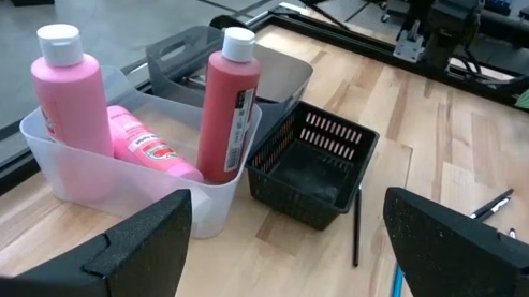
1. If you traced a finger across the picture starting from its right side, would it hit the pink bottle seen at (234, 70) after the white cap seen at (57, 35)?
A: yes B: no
B
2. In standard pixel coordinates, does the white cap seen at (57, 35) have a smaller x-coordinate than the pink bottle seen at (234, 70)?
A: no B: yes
B
